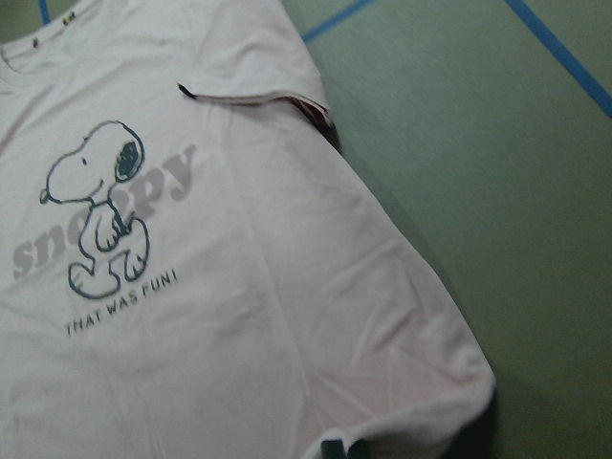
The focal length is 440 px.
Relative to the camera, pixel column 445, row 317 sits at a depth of 27 cm.
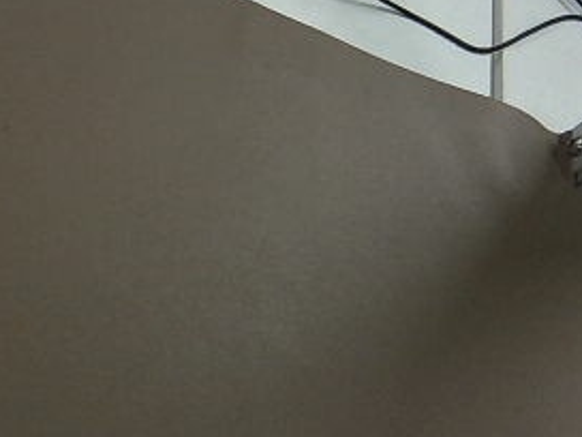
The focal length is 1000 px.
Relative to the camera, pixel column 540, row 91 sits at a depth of 68 cm.
